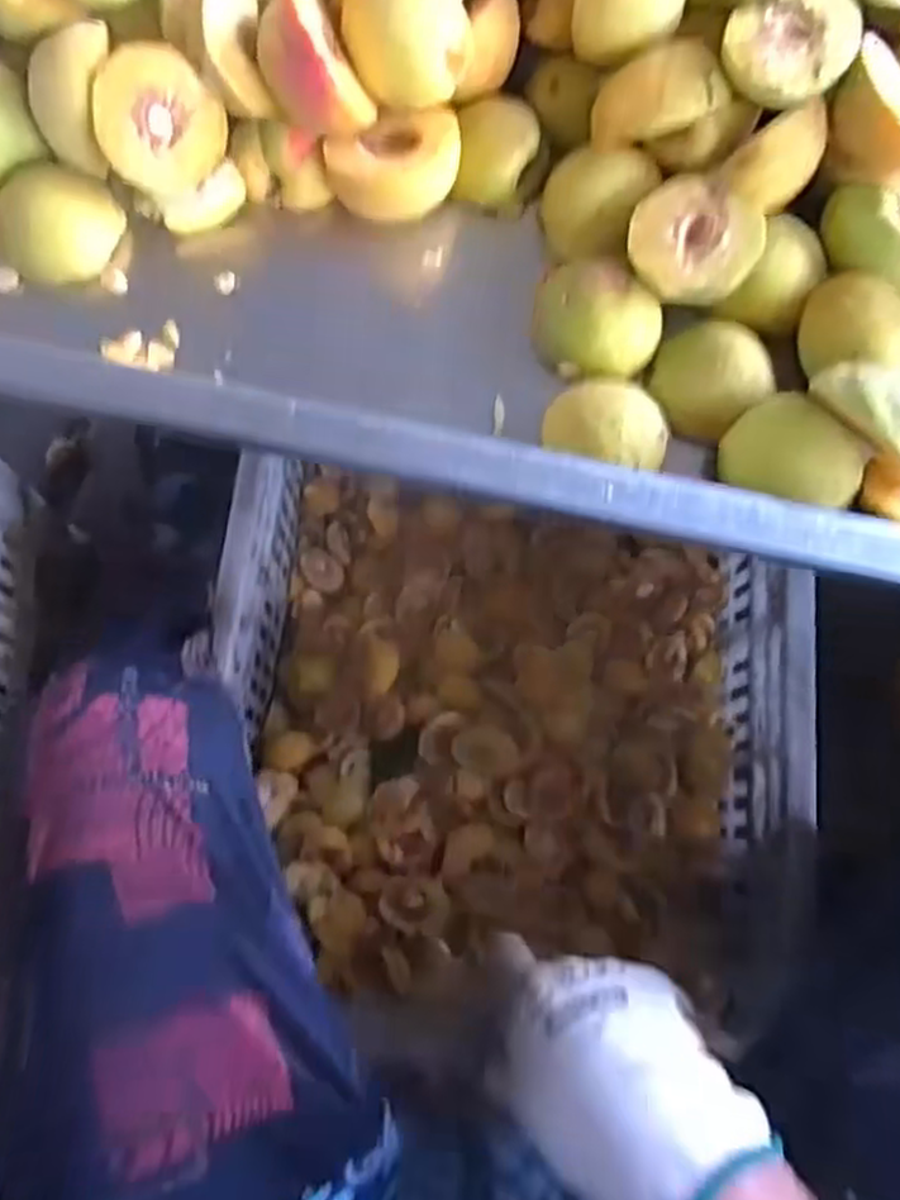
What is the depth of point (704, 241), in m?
0.39
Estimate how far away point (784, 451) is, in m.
0.39
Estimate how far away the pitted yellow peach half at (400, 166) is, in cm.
44.0
